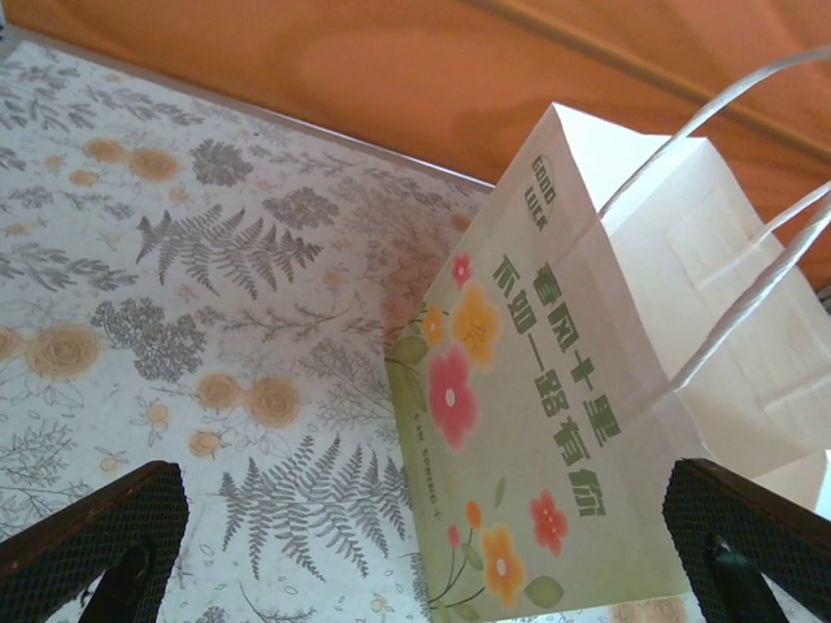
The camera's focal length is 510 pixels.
| end effector tip to the bag at x=581, y=351 distance (centimetres) | 14.0 |
